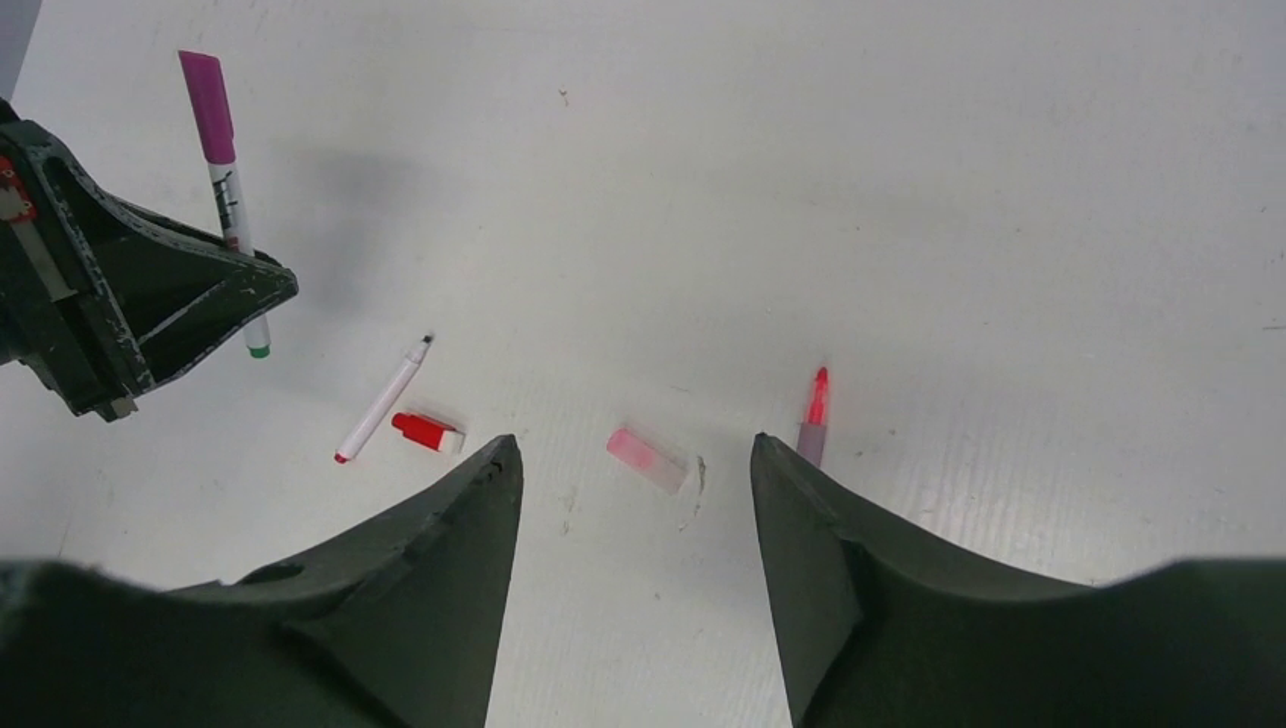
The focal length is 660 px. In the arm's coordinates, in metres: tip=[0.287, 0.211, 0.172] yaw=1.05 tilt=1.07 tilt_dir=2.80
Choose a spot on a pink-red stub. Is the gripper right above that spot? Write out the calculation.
Pink-red stub: pixel (631, 448)
Where the gripper would land: (750, 461)
Offset right in the image: about -0.055 m
Offset up in the image: about 0.007 m
Image right, in the arm's axes = (cos(yaw), sin(yaw)) = (cos(1.05), sin(1.05)) = (0.498, 0.867)
Image up, in the arm's axes = (-sin(yaw), cos(yaw)) = (-0.867, 0.498)
Move = offset right * image right + offset up * image up = -0.055 * (0.498, 0.867) + 0.007 * (-0.867, 0.498) = (-0.033, -0.044) m
New position = tip + move = (0.287, 0.211) + (-0.033, -0.044) = (0.254, 0.167) m
Length of the move = sqrt((-0.033)^2 + (-0.044)^2) = 0.055 m
Lined up (within 0.02 m)? 0.055 >= 0.02, so no
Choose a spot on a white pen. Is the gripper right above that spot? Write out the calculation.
White pen: pixel (395, 387)
Where the gripper would land: (750, 461)
Offset right in the image: about -0.191 m
Offset up in the image: about 0.040 m
Image right, in the arm's axes = (cos(yaw), sin(yaw)) = (cos(1.05), sin(1.05)) = (0.498, 0.867)
Image up, in the arm's axes = (-sin(yaw), cos(yaw)) = (-0.867, 0.498)
Move = offset right * image right + offset up * image up = -0.191 * (0.498, 0.867) + 0.040 * (-0.867, 0.498) = (-0.130, -0.146) m
New position = tip + move = (0.287, 0.211) + (-0.130, -0.146) = (0.157, 0.065) m
Length of the move = sqrt((-0.130)^2 + (-0.146)^2) = 0.195 m
Lined up (within 0.02 m)? 0.195 >= 0.02, so no
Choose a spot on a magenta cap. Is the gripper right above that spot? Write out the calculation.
Magenta cap: pixel (202, 75)
Where the gripper would land: (750, 461)
Offset right in the image: about -0.175 m
Offset up in the image: about 0.139 m
Image right, in the arm's axes = (cos(yaw), sin(yaw)) = (cos(1.05), sin(1.05)) = (0.498, 0.867)
Image up, in the arm's axes = (-sin(yaw), cos(yaw)) = (-0.867, 0.498)
Move = offset right * image right + offset up * image up = -0.175 * (0.498, 0.867) + 0.139 * (-0.867, 0.498) = (-0.208, -0.083) m
New position = tip + move = (0.287, 0.211) + (-0.208, -0.083) = (0.079, 0.128) m
Length of the move = sqrt((-0.208)^2 + (-0.083)^2) = 0.224 m
Lined up (within 0.02 m)? 0.224 >= 0.02, so no
